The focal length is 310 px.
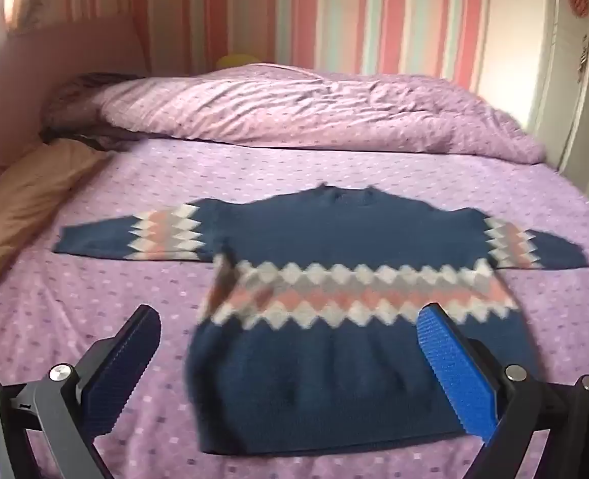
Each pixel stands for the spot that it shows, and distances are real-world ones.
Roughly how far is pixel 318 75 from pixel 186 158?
0.702m

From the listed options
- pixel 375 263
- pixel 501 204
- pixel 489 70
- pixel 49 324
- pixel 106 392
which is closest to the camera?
pixel 106 392

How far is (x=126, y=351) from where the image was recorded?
8.6 cm

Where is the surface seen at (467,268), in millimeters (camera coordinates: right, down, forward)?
(349, 63, 564)

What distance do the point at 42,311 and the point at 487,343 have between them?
0.758 meters

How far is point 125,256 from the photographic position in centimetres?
55.5

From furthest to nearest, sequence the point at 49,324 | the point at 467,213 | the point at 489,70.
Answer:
the point at 489,70 → the point at 467,213 → the point at 49,324

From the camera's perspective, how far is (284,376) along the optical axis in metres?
0.392

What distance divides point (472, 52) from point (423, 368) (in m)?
2.020

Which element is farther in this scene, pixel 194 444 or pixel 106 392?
pixel 194 444

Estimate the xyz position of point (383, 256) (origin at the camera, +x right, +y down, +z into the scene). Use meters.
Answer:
(0.173, 0.034, 0.593)

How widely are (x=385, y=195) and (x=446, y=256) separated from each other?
0.240 meters

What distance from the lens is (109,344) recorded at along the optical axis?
83 millimetres

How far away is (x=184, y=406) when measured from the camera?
0.355 m

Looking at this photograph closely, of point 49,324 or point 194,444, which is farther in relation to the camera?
point 49,324

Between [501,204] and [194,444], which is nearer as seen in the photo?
[194,444]

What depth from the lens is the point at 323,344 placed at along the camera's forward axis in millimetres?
433

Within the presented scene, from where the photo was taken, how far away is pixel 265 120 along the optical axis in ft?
3.098

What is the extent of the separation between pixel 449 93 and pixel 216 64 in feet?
4.295

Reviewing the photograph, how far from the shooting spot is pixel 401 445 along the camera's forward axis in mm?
326

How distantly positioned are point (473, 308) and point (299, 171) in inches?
22.98

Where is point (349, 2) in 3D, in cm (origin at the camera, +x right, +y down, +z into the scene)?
(33.0, -135.4, 140.7)

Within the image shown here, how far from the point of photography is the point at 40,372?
33.4 cm
